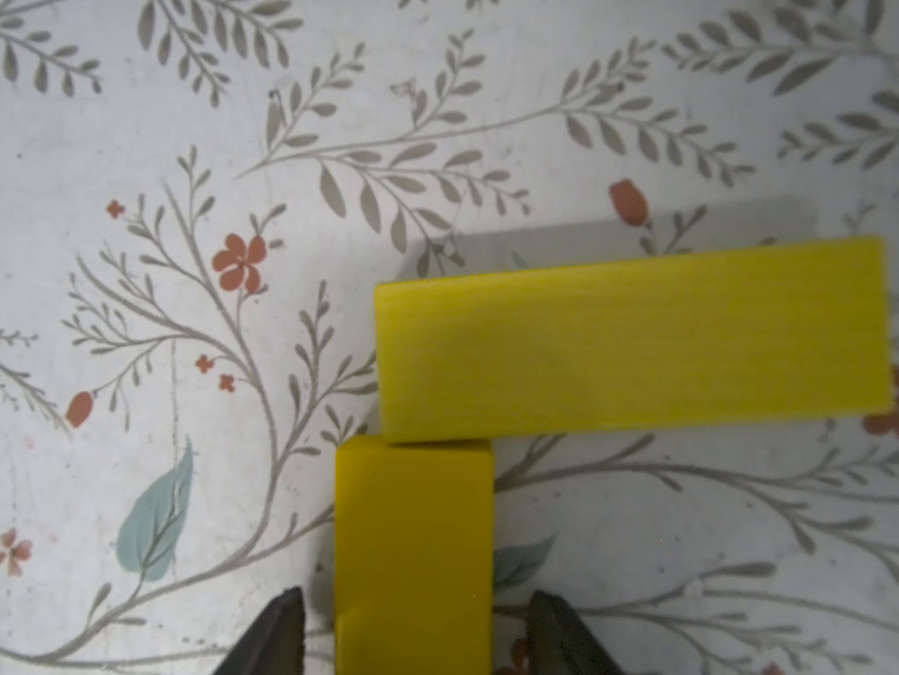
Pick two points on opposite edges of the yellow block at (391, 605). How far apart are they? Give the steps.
True span ≈ 3.0 cm
Edge pixels: (334, 605), (492, 605)
Apparent span = 492 - 334 = 158 px
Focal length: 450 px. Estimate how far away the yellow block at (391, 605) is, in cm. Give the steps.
Distance = focal length · true span / apparent span = 450 · 3.0 / 158 = 8.5 cm
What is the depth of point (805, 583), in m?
0.09
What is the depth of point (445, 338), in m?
0.09
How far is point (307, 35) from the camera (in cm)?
10.1
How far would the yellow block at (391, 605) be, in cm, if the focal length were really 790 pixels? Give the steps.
Distance = focal length · true span / apparent span = 790 · 3.0 / 158 = 15.0 cm
